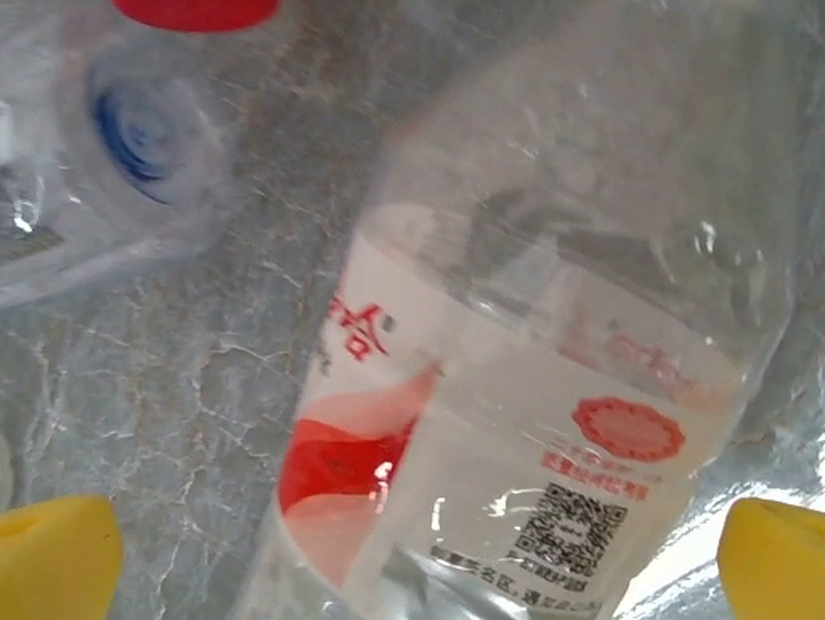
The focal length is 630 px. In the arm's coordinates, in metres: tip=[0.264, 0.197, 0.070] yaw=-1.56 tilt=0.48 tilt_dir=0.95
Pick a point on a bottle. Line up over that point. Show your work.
Bottle: at (63, 150)
Going straight down, the gripper lands at: (419, 526)
Offset right in the image ≈ -0.070 m
Offset up in the image ≈ 0.057 m
Image right, in the arm's axes = (cos(yaw), sin(yaw)) = (cos(-1.56), sin(-1.56)) = (0.011, -1.000)
Image up, in the arm's axes = (-sin(yaw), cos(yaw)) = (1.000, 0.011)
Move = offset right × image right + offset up × image up = -0.070 × (0.011, -1.000) + 0.057 × (1.000, 0.011) = (0.056, 0.071) m
Goal = tip + move = (0.264, 0.197) + (0.056, 0.071) = (0.320, 0.268) m
Length of the move = √(0.056² + 0.071²) = 0.090 m
Lined up before the move (within 0.02 m)? 0.090 ≥ 0.02, so no
